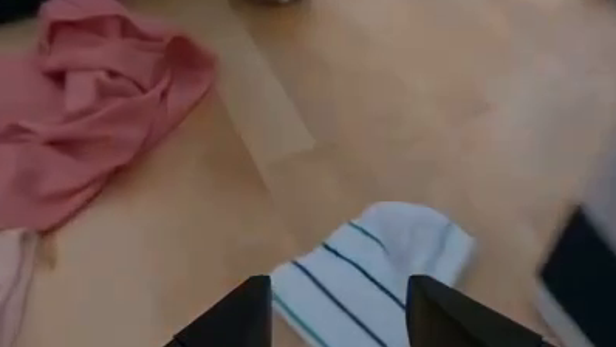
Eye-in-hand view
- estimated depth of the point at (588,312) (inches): 9
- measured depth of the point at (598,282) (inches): 8
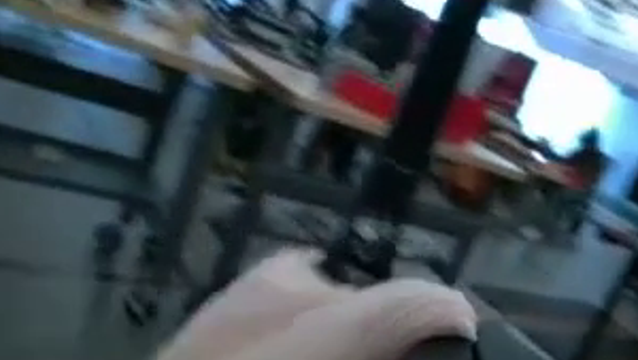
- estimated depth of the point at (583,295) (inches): 154
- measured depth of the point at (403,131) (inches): 61
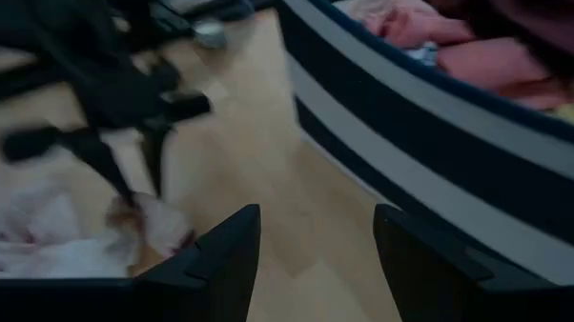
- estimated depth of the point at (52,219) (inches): 16
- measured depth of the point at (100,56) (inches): 11
